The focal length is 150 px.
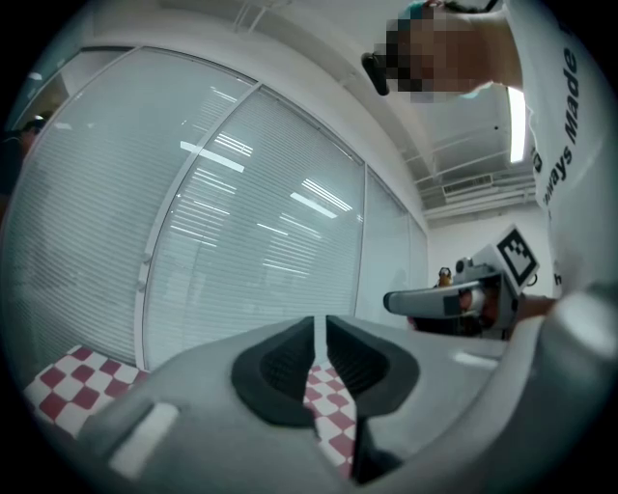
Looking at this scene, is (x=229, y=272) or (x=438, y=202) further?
(x=438, y=202)

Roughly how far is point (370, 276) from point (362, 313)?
0.295 m

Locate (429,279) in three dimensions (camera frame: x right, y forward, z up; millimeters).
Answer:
(2302, 2424, -669)

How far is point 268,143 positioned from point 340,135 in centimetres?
71.2

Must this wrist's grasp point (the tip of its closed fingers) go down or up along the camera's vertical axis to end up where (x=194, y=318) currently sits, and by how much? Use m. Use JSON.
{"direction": "down", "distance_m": 0.224}

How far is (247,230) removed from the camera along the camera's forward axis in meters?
0.604

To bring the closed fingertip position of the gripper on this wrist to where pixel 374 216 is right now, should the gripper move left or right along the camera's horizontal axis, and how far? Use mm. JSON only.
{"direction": "right", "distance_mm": 541}

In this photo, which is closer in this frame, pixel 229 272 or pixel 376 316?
pixel 229 272

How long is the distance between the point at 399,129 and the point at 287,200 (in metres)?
2.468

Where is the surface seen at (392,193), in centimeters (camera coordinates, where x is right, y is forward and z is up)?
(96.4, 160.4, 64.6)

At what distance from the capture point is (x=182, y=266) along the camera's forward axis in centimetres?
42.6

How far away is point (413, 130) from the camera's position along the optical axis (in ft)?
5.093

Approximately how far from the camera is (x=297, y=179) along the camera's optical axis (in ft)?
2.617

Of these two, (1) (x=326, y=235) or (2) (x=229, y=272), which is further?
(1) (x=326, y=235)

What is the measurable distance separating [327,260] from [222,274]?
0.564 m

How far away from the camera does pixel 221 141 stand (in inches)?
21.17

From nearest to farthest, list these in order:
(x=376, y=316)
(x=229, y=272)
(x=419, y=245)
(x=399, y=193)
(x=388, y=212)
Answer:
(x=229, y=272), (x=376, y=316), (x=388, y=212), (x=399, y=193), (x=419, y=245)

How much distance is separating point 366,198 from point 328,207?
49.1 cm

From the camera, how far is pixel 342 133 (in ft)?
3.623

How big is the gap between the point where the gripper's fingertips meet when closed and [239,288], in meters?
0.558

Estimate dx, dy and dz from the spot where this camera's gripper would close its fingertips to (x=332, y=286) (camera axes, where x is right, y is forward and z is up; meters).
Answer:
(0.106, 0.753, -0.192)

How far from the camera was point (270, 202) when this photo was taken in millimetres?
684

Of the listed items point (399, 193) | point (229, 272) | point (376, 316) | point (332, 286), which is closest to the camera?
point (229, 272)

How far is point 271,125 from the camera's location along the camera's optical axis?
0.718 meters

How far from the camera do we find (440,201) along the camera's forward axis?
244.8cm

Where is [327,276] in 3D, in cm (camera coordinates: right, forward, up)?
(8.3, 84.6, -18.1)

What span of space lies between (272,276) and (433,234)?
3.454 meters
